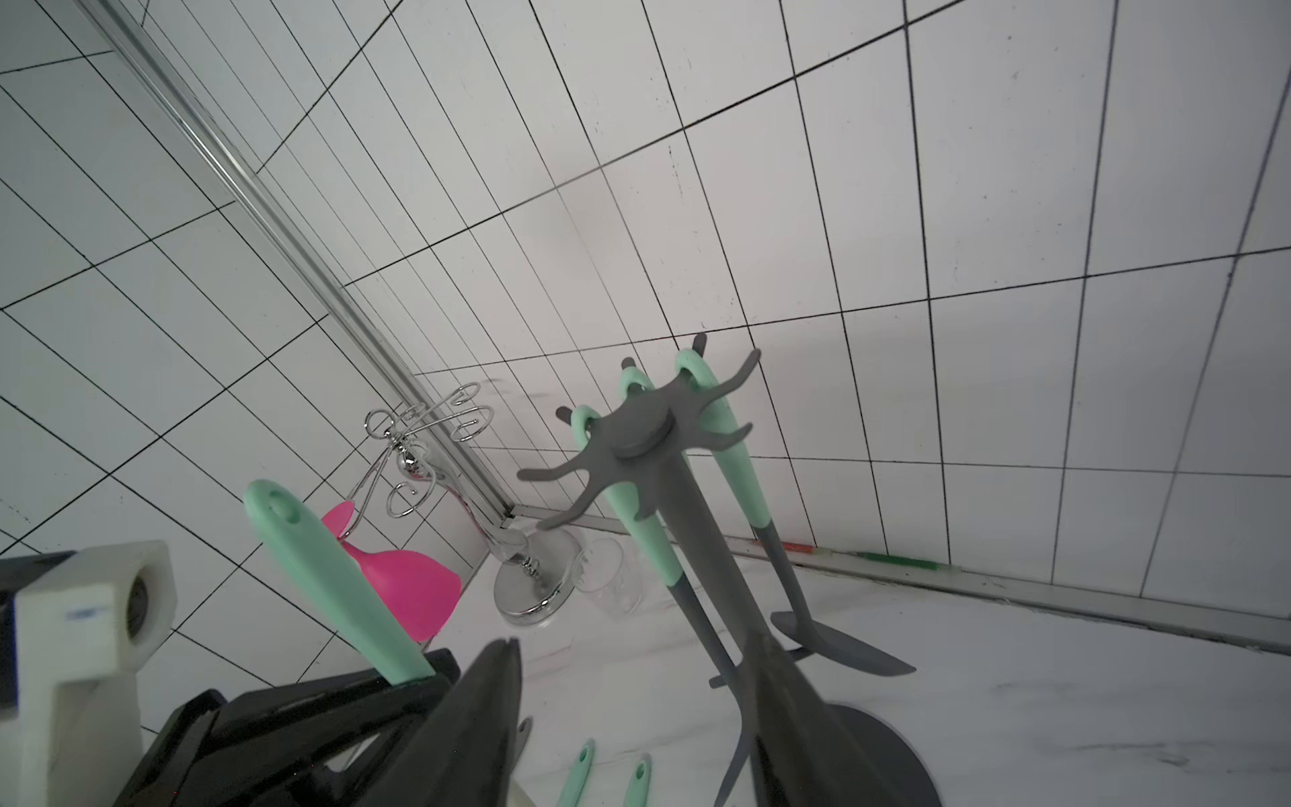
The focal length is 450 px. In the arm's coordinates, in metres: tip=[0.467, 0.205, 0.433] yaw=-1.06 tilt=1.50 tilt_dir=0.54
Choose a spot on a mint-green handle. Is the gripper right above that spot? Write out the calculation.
Mint-green handle: at (306, 550)
Spot straight below the gripper: below the picture
Error right in the picture ≈ -0.119 m
Error up in the picture ≈ 0.056 m
Picture right, in the arm's axes = (cos(yaw), sin(yaw)) = (cos(-1.06), sin(-1.06)) = (0.489, -0.872)
Picture up, in the arm's axes = (-sin(yaw), cos(yaw)) = (0.872, 0.489)
Move = error right · picture right + error up · picture up = -0.119 · (0.489, -0.872) + 0.056 · (0.872, 0.489) = (-0.009, 0.131) m
Goal = tip + move = (0.467, 0.205) + (-0.009, 0.131) = (0.458, 0.336) m
Length of the move = √((-0.009)² + 0.131²) = 0.131 m
Lined up (within 0.02 m)? 0.131 ≥ 0.02, so no
